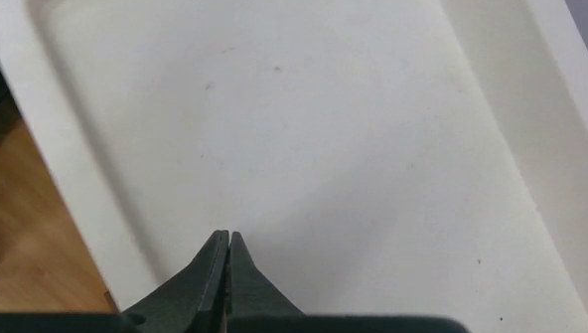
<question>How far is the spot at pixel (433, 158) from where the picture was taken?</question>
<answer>Around 22.2 cm</answer>
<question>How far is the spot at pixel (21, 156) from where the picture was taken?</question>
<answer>Around 34.6 cm</answer>
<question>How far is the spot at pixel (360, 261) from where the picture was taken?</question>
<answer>Around 20.3 cm</answer>
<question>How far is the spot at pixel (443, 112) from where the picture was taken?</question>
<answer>Around 22.6 cm</answer>
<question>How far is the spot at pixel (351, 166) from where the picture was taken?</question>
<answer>Around 20.5 cm</answer>
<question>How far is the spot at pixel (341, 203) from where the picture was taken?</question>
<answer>Around 20.2 cm</answer>
